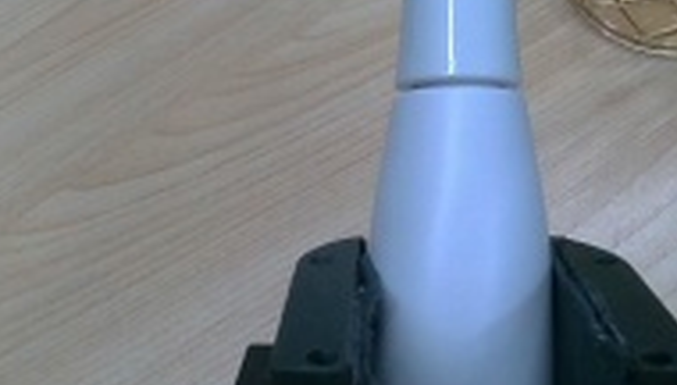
The point at column 589, row 176 is farther from the camera than the white shaft at column 454, row 8 by 5 inches.
The point at column 286, row 251 is farther from the camera than the point at column 472, row 130 by 5 inches.
The point at column 62, row 212 is farther from the camera than the point at column 557, row 272 by 6 inches.
The point at column 557, row 44 sits 9 inches from the camera.
Looking through the camera, the point at column 76, row 151 is about 10 inches away.
The real-world distance between the point at column 286, row 251 and the point at column 557, row 272 is approximately 5 inches.
The direct distance between the white shaft at column 454, row 8 and the point at column 589, row 176 works out to 6 inches.
